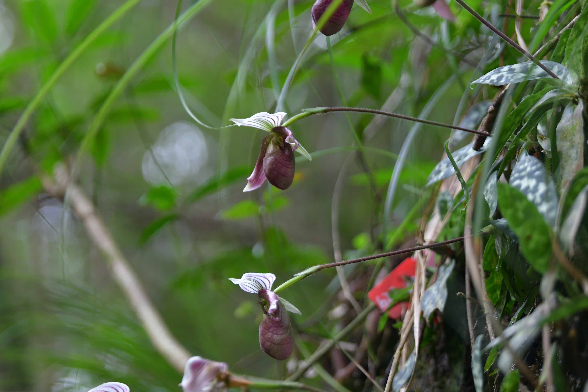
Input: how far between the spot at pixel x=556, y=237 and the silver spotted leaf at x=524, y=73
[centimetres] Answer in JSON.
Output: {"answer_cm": 15.8}
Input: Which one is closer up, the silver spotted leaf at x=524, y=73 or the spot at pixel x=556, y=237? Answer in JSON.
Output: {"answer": "spot at pixel x=556, y=237"}
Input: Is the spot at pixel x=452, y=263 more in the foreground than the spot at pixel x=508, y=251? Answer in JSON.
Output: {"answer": false}
